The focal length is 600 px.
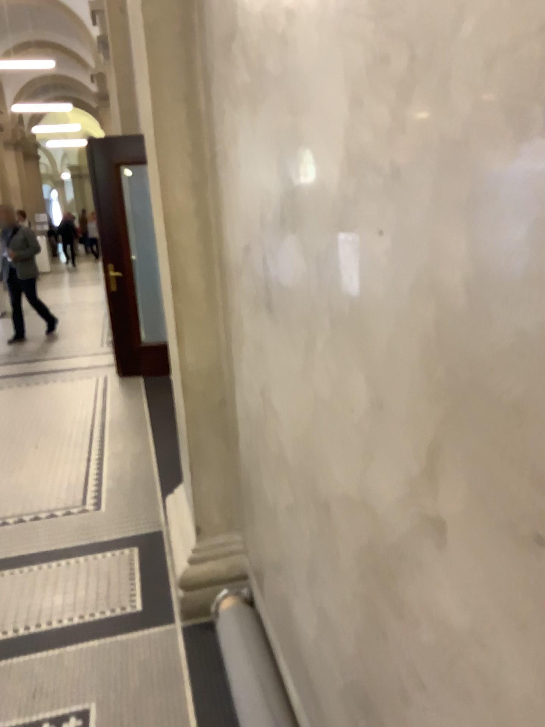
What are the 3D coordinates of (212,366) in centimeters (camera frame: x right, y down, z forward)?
(-22, 2, 217)

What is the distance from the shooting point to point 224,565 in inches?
90.7

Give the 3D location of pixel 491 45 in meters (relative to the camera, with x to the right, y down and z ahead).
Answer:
(0.19, -0.27, 0.52)

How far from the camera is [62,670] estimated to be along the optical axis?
2.08 meters

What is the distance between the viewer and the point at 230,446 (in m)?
2.23

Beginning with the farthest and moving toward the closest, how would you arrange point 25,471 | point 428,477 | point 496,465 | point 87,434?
point 87,434 → point 25,471 → point 428,477 → point 496,465

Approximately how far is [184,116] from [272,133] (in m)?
0.89

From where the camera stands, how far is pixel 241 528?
224 cm

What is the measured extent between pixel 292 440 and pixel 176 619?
1307mm

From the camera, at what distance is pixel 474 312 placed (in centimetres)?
59

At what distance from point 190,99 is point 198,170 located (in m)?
0.22

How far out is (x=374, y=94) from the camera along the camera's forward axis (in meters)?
0.74

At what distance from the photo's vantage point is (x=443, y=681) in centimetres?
75

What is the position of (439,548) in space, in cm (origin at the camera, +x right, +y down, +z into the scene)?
(20, 22, 71)

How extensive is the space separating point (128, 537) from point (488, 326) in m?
2.66

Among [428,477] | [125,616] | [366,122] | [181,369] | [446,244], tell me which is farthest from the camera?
[125,616]

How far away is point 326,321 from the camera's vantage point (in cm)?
102

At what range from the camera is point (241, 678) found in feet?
5.99

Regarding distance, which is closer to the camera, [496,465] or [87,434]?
[496,465]

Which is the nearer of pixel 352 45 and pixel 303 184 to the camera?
pixel 352 45

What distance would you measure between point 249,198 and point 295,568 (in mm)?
903

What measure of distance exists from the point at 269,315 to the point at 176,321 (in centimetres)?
77

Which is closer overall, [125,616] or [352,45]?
[352,45]
